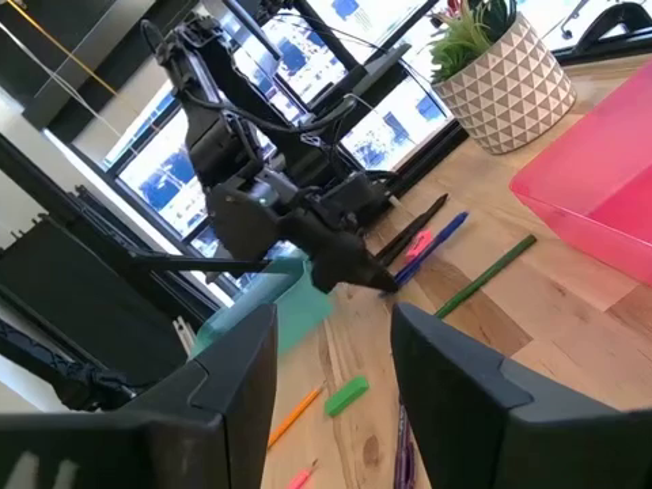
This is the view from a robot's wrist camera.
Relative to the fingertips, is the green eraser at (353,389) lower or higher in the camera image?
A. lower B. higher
A
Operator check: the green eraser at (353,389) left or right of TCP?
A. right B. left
A
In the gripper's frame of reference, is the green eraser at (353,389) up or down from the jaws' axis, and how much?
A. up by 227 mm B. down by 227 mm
B
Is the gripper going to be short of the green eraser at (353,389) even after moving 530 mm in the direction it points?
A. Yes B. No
B
